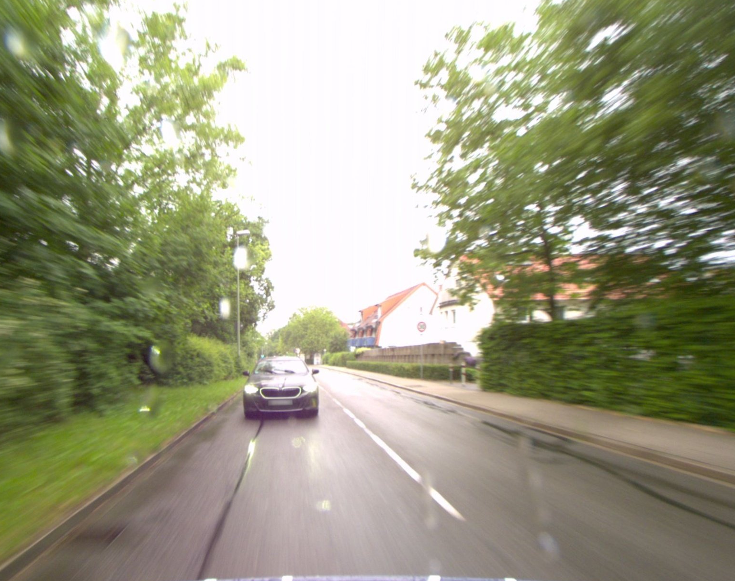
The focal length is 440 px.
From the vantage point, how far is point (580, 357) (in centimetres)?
1184

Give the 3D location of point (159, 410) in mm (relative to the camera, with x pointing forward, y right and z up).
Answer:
(9462, -5028, -2828)

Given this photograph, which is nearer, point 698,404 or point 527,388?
point 698,404

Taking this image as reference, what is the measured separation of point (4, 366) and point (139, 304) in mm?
5470

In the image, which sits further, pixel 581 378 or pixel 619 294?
pixel 619 294

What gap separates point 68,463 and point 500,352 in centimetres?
1376

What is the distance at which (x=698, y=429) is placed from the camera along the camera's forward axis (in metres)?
8.93

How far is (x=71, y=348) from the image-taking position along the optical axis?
24.2 ft

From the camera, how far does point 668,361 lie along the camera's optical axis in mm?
9440

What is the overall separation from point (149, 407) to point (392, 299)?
2067 inches

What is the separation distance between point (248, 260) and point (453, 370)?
16084mm

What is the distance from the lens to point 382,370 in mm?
34047

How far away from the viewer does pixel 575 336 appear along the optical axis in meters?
12.1

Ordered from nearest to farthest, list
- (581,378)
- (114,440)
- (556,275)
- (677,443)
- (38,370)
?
(38,370), (114,440), (677,443), (581,378), (556,275)

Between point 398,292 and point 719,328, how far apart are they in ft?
206

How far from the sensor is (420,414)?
1222cm

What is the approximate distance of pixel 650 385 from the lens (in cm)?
988

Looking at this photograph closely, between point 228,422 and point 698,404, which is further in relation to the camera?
point 228,422

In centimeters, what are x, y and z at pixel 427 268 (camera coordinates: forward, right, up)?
(1837, 215, 76)

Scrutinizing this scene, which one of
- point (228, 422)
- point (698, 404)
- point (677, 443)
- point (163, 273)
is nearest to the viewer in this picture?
point (677, 443)

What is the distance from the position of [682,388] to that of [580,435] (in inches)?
98.2

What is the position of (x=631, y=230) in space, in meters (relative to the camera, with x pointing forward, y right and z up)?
(15.34, 7.69, 1.64)

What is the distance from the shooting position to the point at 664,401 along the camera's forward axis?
369 inches
